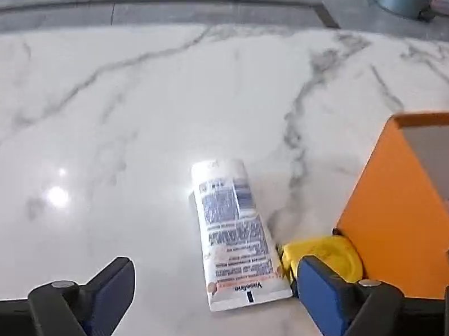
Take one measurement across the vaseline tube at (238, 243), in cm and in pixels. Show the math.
Physical size ≈ 11.0 cm
Opposite edges: (222, 159), (251, 306)
Apparent size = sqrt((251 - 222)^2 + (306 - 159)^2) = 150 px
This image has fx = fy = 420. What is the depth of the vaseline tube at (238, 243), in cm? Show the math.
Depth = focal length * physical size / apparent size = 420 * 11.0 / 150 = 30.8 cm
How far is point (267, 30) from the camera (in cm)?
52.3
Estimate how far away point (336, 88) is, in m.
0.451
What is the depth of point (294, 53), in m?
0.490
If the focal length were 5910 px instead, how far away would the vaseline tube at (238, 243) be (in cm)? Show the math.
Depth = focal length * physical size / apparent size = 5910 * 11.0 / 150 = 433.4 cm
